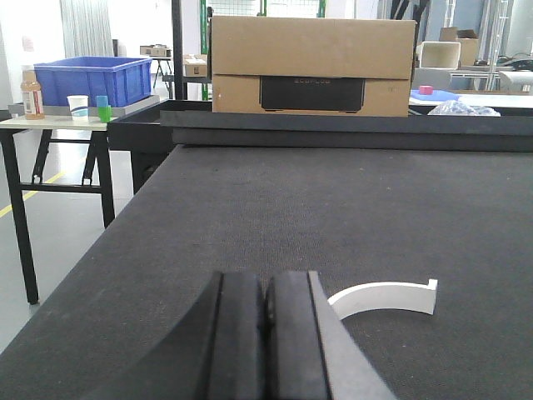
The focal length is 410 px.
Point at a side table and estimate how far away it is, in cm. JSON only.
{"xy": [50, 120], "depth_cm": 133.9}
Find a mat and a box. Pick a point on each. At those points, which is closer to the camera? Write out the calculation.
Mat: at (333, 207), depth: about 60.7 cm
Box: at (312, 66), depth: about 91.5 cm
Depths: 60.7 < 91.5
Closer: mat
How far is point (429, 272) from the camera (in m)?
0.44
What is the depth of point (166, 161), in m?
0.85
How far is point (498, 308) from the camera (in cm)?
38.5
